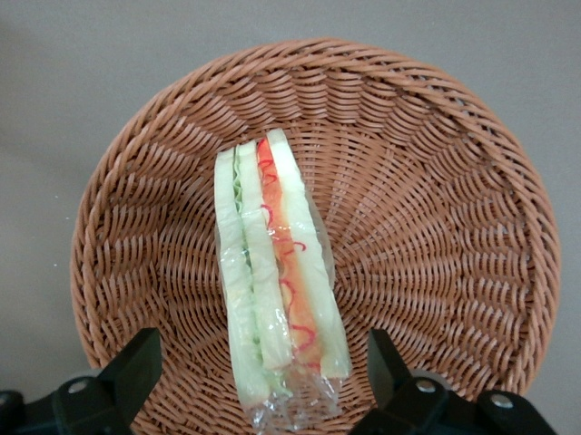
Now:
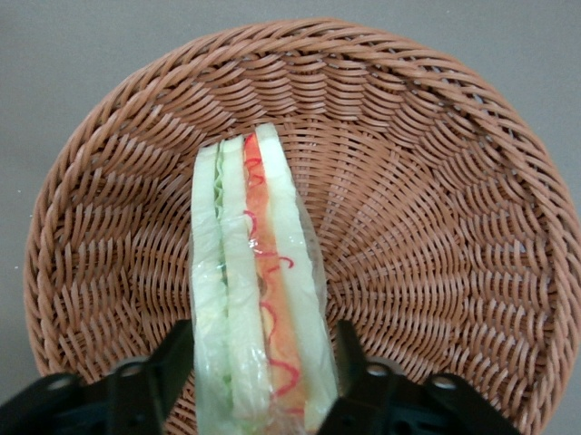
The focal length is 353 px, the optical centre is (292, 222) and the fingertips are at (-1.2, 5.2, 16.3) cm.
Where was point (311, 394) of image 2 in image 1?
[326, 349]
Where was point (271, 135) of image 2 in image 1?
[281, 139]
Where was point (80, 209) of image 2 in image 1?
[116, 210]
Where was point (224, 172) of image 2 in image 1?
[241, 173]
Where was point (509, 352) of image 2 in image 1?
[497, 323]
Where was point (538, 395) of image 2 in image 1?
[522, 358]
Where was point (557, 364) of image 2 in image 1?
[537, 330]
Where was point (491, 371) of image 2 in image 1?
[482, 341]
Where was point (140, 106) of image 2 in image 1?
[168, 118]
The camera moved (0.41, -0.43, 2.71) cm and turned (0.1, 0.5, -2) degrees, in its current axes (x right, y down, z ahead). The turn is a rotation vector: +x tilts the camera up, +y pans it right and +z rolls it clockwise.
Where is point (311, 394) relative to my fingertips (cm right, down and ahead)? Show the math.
Same point in image 1: (326, 349)
Lens distortion: small
Corrected for the turn = (326, 349) rotated by (-0.1, -0.5, 2) degrees = (318, 351)
Shift in y = 351 - 394 = -43 px
Pixels from centre = 351 - 222 = 129 px
Depth = (focal length · move down - pixels from centre · move ahead) / shift = (353 · (-0.43) - 129 · 2.71) / (-43) = (-151.79 - 349.59) / (-43) = -501.38 / (-43) = 11.7 cm
Right of the camera = (x - centre x) · depth / focal length = (311 - 292) · 11.7 / 353 = 0.6 cm
Down from the camera = (y - centre y) · depth / focal length = (394 - 222) · 11.7 / 353 = 5.7 cm
Offset = (right, down, depth) - fingertips = (0.6, 5.7, 11.7) - (-1.2, 5.2, 16.3) = (1.8, 0.5, -4.6) cm
Is that point where the fingertips would close? maybe
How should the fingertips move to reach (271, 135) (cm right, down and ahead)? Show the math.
Same point in image 1: (281, 139)
Lens distortion: small
Corrected for the turn = (281, 139) rotated by (-0.1, -0.5, 2) degrees = (281, 139)
Shift in x = 281 - 271 = 10 px
Pixels from centre = 281 - 292 = -11 px
Depth = (focal length · move right - pixels from centre · move ahead) / shift = (353 · 0.41 - (-11) · 2.71) / 10 = (144.73 - (-29.81)) / 10 = 174.54 / 10 = 17.5 cm
Right of the camera = (x - centre x) · depth / focal length = (271 - 292) · 17.5 / 353 = -1.0 cm
Down from the camera = (y - centre y) · depth / focal length = (135 - 222) · 17.5 / 353 = -4.3 cm
Offset = (right, down, depth) - fingertips = (-1.0, -4.3, 17.5) - (-1.2, 5.2, 16.3) = (0.2, -9.5, 1.2) cm
Is that point where the fingertips would close? no
